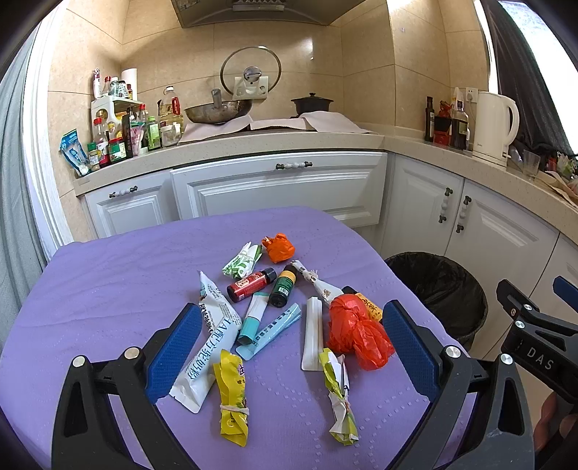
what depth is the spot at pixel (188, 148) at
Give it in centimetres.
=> about 61.6 cm
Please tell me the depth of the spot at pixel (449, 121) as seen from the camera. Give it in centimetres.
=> about 76.8 cm
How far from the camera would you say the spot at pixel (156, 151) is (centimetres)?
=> about 60.8 cm
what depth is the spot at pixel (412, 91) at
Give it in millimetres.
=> about 780 mm
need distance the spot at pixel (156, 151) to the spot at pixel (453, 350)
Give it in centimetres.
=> about 80.9 cm
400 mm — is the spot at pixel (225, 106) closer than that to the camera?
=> nope
